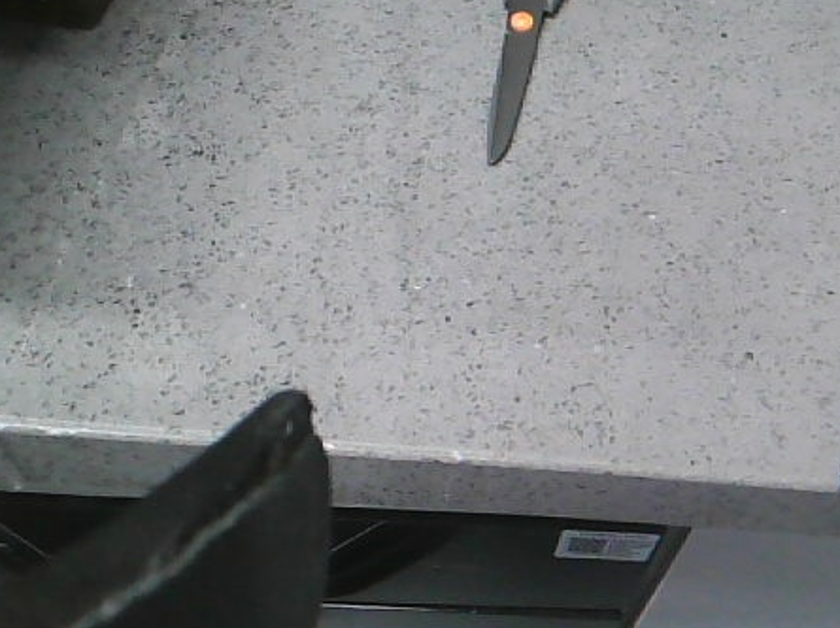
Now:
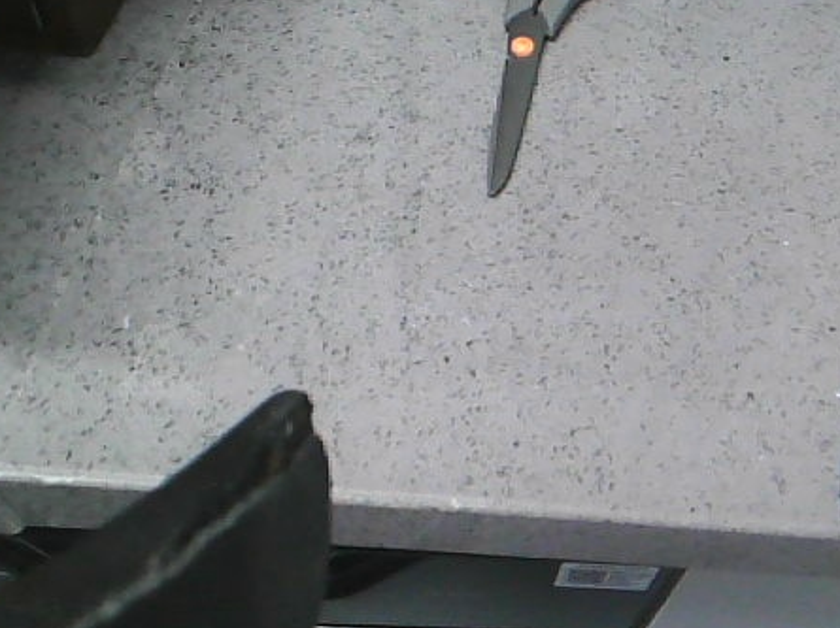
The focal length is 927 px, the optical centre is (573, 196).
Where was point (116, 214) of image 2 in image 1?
[118, 178]
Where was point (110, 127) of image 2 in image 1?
[113, 96]
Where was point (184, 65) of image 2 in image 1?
[185, 37]
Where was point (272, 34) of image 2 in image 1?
[273, 9]
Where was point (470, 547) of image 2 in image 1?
[471, 505]
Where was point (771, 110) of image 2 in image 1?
[768, 84]
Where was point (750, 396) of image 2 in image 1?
[749, 356]
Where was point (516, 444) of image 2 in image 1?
[517, 399]
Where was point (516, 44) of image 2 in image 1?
[515, 19]
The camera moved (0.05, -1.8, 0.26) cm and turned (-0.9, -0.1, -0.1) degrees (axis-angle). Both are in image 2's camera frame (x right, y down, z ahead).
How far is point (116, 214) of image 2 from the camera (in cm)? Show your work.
Match in image 1: (118, 178)
Lens distortion: small
Corrected for the turn = (118, 178) rotated by (0.9, 0.1, 0.1) degrees = (120, 163)
Parallax in y = 163 - 214 = -51 px
Pixels from centre = 163 - 196 = -33 px
Depth = (focal length · move down - pixels from centre · move ahead) / parallax = (927 · (-1.8) - (-33) · 0.26) / (-51) = (-1668.6 - (-8.58)) / (-51) = -1660.02 / (-51) = 32.5 cm
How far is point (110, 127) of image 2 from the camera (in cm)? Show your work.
Match in image 1: (113, 96)
Lens distortion: small
Corrected for the turn = (113, 96) rotated by (0.9, 0.1, 0.1) degrees = (114, 81)
Parallax in y = 81 - 127 = -46 px
Pixels from centre = 81 - 196 = -115 px
Depth = (focal length · move down - pixels from centre · move ahead) / parallax = (927 · (-1.8) - (-115) · 0.26) / (-46) = (-1668.6 - (-29.9)) / (-46) = -1638.7 / (-46) = 35.6 cm
